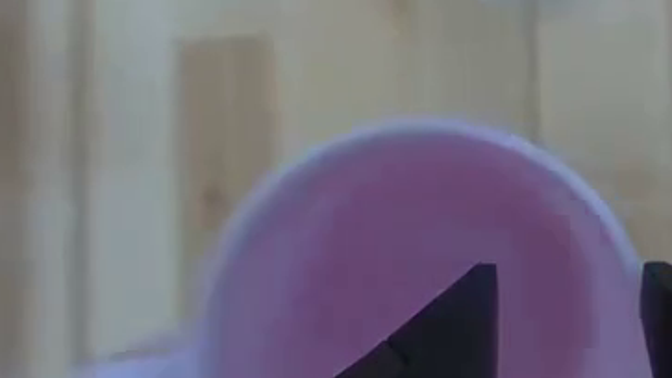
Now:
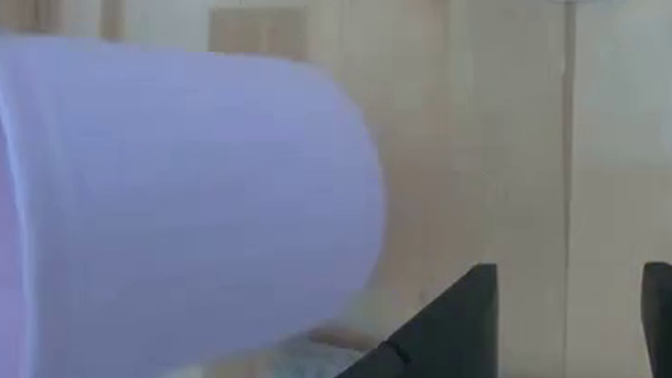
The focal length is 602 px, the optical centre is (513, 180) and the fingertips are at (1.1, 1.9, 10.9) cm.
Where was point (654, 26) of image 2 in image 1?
[618, 28]
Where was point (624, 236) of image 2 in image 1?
[602, 237]
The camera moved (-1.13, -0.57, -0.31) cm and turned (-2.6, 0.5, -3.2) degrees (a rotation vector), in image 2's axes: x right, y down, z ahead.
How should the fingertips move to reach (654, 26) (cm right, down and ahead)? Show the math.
Match in image 1: (618, 28)
Lens distortion: small
Without the rotation = (618, 28) rotated by (2.6, -0.5, 3.2) degrees = (623, 5)
Parallax in x = 623 - 654 = -31 px
Pixels from centre = 623 - 513 = 110 px
Depth = (focal length * move right - pixels from centre * move ahead) / parallax = (602 * (-1.13) - 110 * (-0.31)) / (-31) = (-680.26 - (-34.1)) / (-31) = -646.16 / (-31) = 20.8 cm
Right of the camera = (x - centre x) * depth / focal length = (654 - 513) * 20.8 / 602 = 4.9 cm
Down from the camera = (y - centre y) * depth / focal length = (26 - 180) * 20.8 / 602 = -5.3 cm
From the fingertips = (right, down, depth) - fingertips = (4.9, -5.3, 20.8) - (1.1, 1.9, 10.9) = (3.8, -7.2, 9.9) cm
If I closed now, would that point be between the fingertips? no
